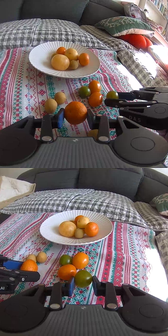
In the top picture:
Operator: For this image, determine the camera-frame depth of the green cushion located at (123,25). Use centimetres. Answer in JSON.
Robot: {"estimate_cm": 49.0}
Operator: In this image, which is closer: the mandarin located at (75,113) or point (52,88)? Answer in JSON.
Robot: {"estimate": "mandarin located at (75,113)"}
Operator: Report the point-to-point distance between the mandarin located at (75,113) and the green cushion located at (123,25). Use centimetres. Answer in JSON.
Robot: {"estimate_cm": 60.9}
